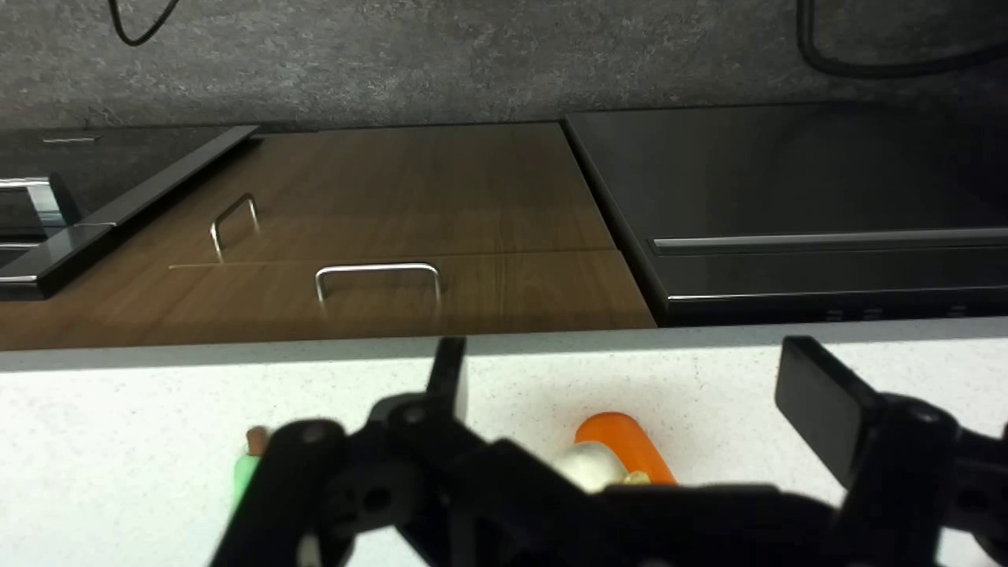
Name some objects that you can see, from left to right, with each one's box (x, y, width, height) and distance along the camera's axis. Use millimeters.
black dishwasher: [0, 125, 256, 175]; 670 mm
wooden cabinet: [135, 124, 478, 141]; 749 mm
black dishwasher: [566, 103, 442, 222]; 594 mm
orange carrot: [575, 412, 101, 73]; 398 mm

